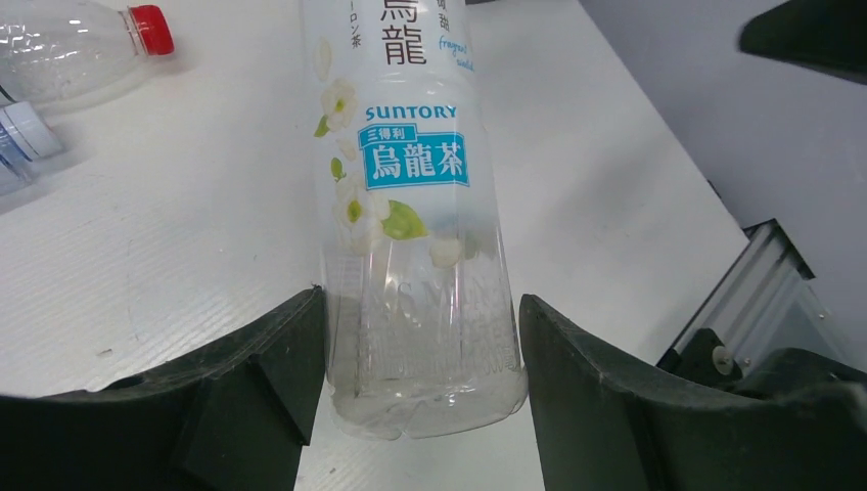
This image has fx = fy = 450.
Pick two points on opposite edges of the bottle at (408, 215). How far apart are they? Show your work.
Real size: about 5.5 cm
Endpoints: (320, 222), (496, 209)
Size in pixels = sqrt((496 - 320)^2 + (222 - 209)^2) = 176 px
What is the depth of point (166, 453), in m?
0.06
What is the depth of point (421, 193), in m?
0.13
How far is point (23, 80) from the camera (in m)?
0.27
